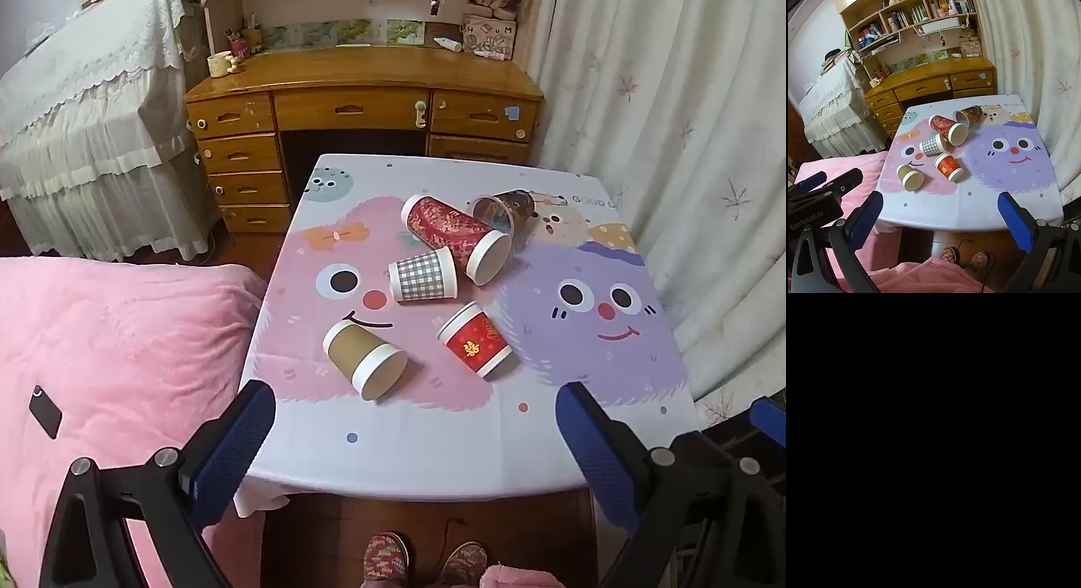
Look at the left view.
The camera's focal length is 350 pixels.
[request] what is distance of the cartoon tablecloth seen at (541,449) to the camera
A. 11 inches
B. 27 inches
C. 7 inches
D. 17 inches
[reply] D
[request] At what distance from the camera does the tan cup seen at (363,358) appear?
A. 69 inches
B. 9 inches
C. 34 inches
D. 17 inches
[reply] D
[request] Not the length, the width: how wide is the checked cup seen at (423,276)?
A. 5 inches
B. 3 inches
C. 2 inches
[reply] B
